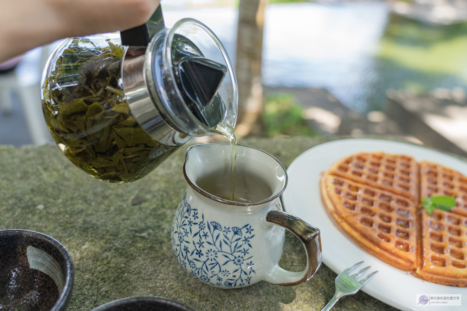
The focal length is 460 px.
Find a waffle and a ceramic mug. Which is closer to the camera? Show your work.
Waffle: pixel (374, 219), depth ≈ 45.7 cm
Ceramic mug: pixel (234, 223), depth ≈ 33.2 cm
Compare the depths: 33.2 < 45.7
Closer to the camera: ceramic mug
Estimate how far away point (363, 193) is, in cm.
50.5
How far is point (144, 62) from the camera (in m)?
0.302
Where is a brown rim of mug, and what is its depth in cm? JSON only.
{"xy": [227, 201], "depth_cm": 32.5}
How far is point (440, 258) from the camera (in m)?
0.422
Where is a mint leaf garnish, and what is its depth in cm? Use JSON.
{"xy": [438, 203], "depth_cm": 47.7}
